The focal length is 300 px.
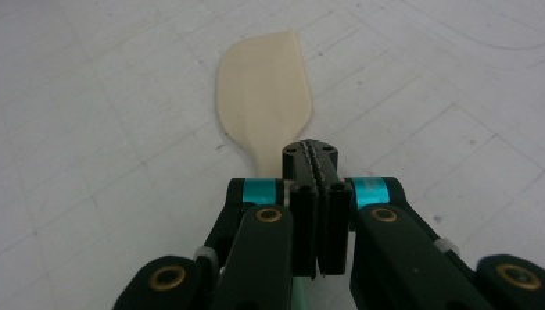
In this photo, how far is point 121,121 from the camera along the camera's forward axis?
140 millimetres

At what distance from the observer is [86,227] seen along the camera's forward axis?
11.8 cm

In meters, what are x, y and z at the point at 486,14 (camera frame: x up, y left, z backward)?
(0.068, -0.103, -0.144)

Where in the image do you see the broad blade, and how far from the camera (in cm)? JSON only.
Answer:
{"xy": [264, 86], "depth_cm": 13.9}

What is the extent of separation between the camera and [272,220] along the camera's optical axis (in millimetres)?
68

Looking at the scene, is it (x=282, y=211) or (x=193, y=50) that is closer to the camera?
(x=282, y=211)

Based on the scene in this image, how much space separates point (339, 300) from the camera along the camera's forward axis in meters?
0.093

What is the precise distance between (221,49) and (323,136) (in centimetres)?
7.3

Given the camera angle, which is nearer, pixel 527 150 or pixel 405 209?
pixel 405 209

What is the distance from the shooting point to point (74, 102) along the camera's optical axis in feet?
0.490

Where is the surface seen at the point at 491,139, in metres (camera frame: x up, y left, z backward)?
(0.006, -0.084, -0.114)

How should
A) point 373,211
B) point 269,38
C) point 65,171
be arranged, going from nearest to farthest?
point 373,211 < point 65,171 < point 269,38

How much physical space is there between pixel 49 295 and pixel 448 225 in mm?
142

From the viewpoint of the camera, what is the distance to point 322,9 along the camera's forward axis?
15.9 cm

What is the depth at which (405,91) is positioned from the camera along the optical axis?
12.9 cm

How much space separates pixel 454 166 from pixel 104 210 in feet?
0.445

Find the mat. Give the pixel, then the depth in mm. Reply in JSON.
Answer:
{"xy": [86, 128], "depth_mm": 141}

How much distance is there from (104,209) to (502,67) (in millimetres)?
177

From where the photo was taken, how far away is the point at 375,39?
0.144 metres
